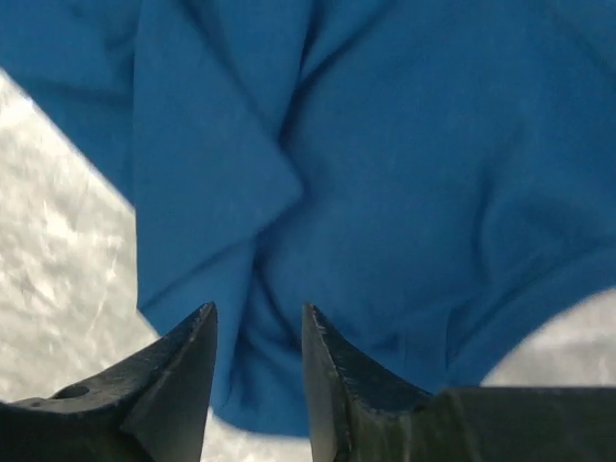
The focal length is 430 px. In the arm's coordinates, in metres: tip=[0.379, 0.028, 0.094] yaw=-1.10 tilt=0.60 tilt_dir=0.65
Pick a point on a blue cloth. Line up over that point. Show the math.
Blue cloth: pixel (353, 198)
Where the gripper would land: (281, 259)
Gap right in the picture ≈ 0.034 m
Gap up in the picture ≈ 0.031 m
Picture right, in the arm's axes = (cos(yaw), sin(yaw)) = (cos(-1.10), sin(-1.10)) = (0.454, -0.891)
Picture up, in the arm's axes = (-sin(yaw), cos(yaw)) = (0.891, 0.454)
Move = gap right * picture right + gap up * picture up = 0.034 * (0.454, -0.891) + 0.031 * (0.891, 0.454) = (0.043, -0.016) m
New position = tip + move = (0.379, 0.028) + (0.043, -0.016) = (0.422, 0.012) m
Length of the move = sqrt(0.043^2 + (-0.016)^2) = 0.046 m
Lined up before the move (within 0.02 m)? 0.046 >= 0.02, so no
